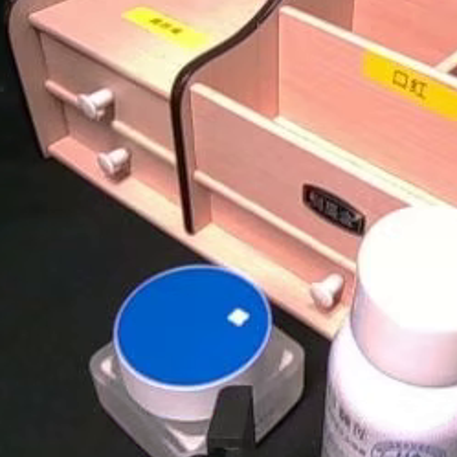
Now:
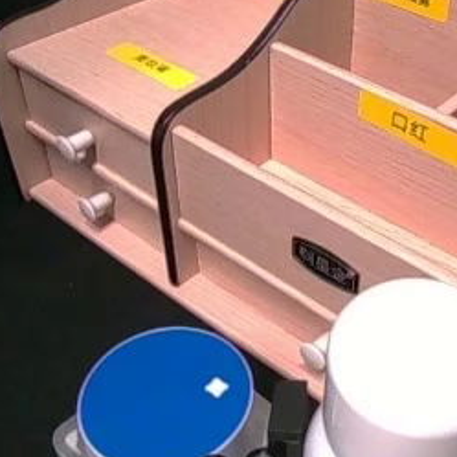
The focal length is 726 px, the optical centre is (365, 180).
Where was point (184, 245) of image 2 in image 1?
[199, 195]
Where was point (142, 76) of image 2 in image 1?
[157, 38]
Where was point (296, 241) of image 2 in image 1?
[306, 188]
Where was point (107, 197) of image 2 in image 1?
[124, 152]
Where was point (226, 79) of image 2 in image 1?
[238, 41]
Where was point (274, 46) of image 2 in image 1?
[282, 10]
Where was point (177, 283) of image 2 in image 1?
[192, 232]
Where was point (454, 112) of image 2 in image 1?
[451, 71]
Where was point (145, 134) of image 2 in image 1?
[165, 92]
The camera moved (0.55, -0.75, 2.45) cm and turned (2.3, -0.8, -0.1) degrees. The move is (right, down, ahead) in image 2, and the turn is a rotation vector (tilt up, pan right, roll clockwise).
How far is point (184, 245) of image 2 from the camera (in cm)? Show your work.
Match in image 1: (199, 195)
Lens distortion: small
Without the rotation = (199, 195) rotated by (-2.3, 0.8, 0.1) degrees = (209, 224)
Shift in x = 209 - 184 = 25 px
Pixels from centre = 209 - 365 = -156 px
Depth = (focal length * move right - pixels from centre * move ahead) / shift = (726 * 0.55 - (-156) * 2.45) / 25 = (399.3 - (-382.2)) / 25 = 781.5 / 25 = 31.3 cm
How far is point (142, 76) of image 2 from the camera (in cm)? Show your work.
Match in image 1: (157, 38)
Lens distortion: small
Without the rotation = (157, 38) rotated by (-2.3, 0.8, 0.1) degrees = (170, 68)
Shift in x = 170 - 142 = 28 px
Pixels from centre = 170 - 365 = -195 px
Depth = (focal length * move right - pixels from centre * move ahead) / shift = (726 * 0.55 - (-195) * 2.45) / 28 = (399.3 - (-477.75)) / 28 = 877.05 / 28 = 31.3 cm
